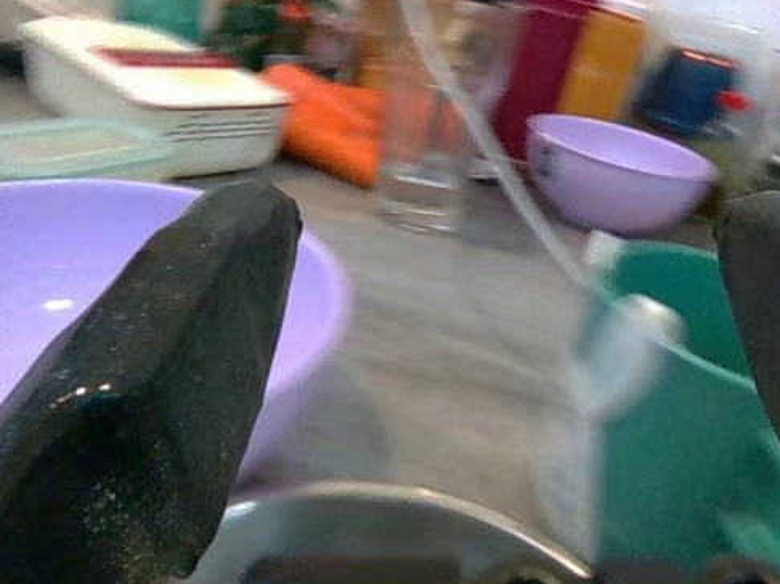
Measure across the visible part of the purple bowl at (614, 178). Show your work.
True size ≈ 13.0 cm
Endpoints: (529, 160), (702, 198)
Size in the image = √((702 − 529)² + (198 − 160)²) = 177 px
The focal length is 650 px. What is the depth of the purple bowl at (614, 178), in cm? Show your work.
Depth = focal length × true size ÷ size in the image = 650 × 13.0 ÷ 177 = 47.7 cm
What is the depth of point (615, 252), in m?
0.204
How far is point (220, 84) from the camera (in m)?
0.442
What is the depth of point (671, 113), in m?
0.577
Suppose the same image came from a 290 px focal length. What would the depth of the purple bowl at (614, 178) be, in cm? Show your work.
Depth = focal length × true size ÷ size in the image = 290 × 13.0 ÷ 177 = 21.3 cm
